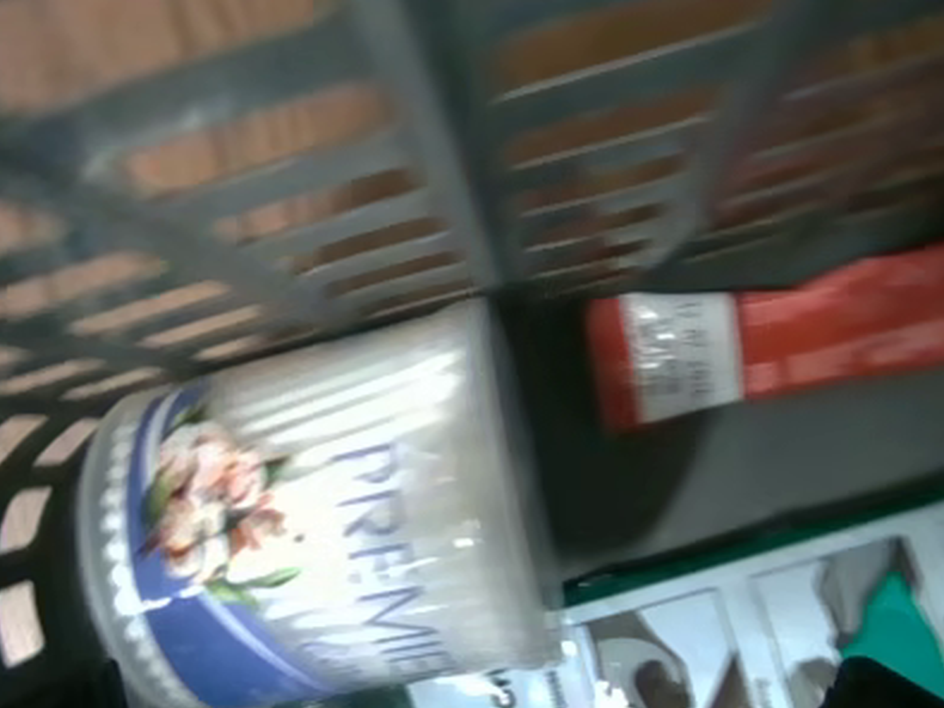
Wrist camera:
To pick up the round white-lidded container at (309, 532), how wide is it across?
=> The round white-lidded container at (309, 532) is roughly 8.5 cm across.
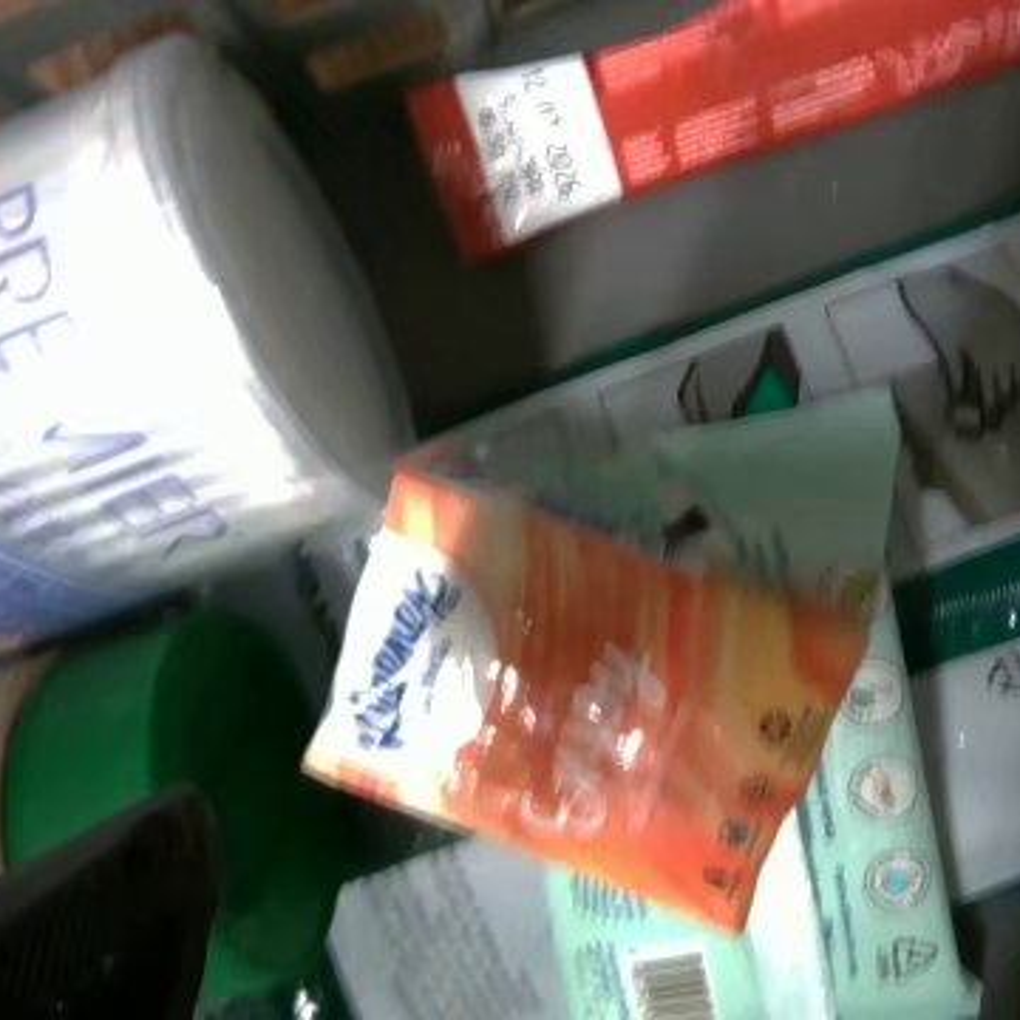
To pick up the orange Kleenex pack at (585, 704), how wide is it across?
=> The orange Kleenex pack at (585, 704) is roughly 4.9 cm across.
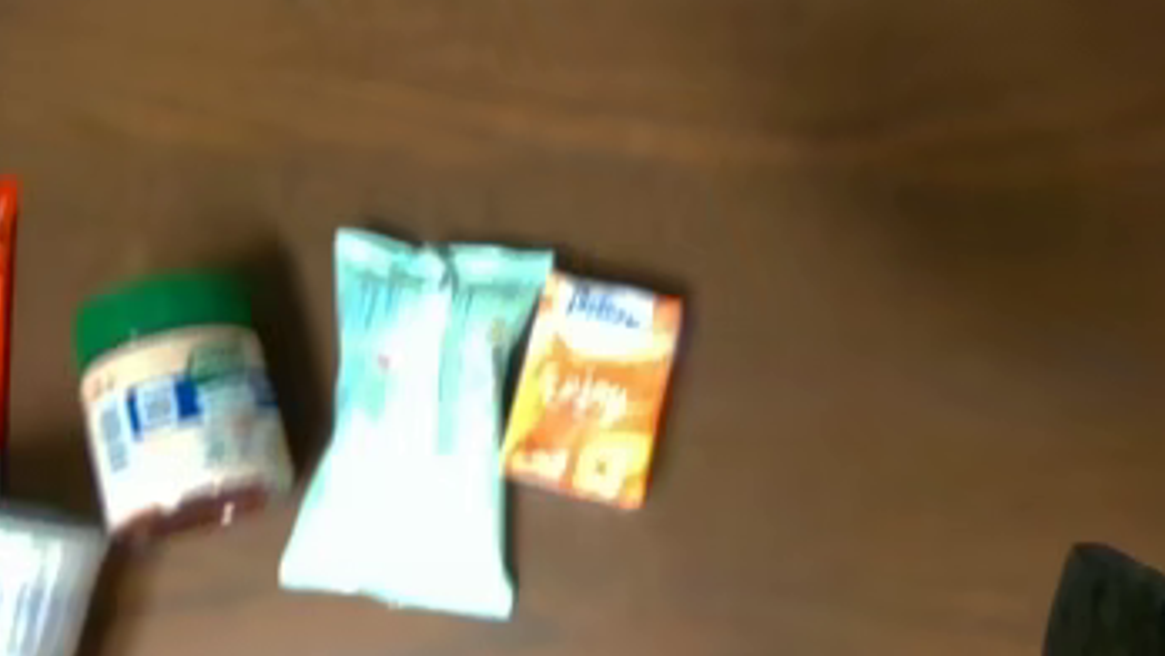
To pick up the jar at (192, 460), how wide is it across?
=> The jar at (192, 460) is roughly 6.4 cm across.
